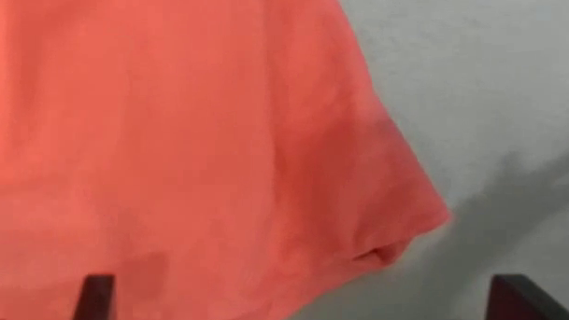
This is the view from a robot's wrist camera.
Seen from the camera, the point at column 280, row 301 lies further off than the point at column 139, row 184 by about 7.1 cm.
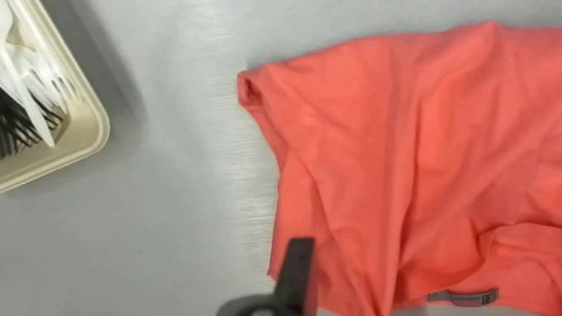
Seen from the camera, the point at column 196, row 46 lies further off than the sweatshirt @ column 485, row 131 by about 7.2 cm.
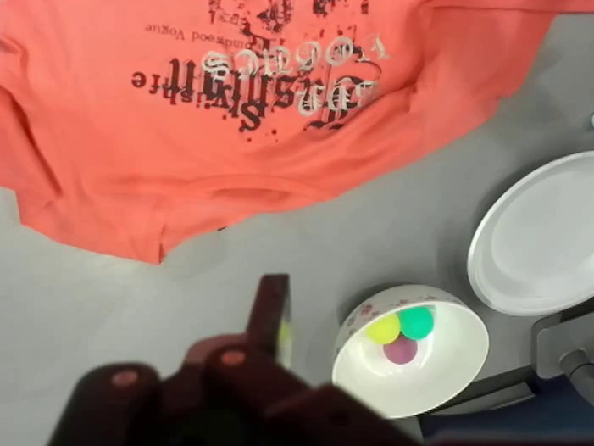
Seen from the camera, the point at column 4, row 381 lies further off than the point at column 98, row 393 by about 57.4 cm.
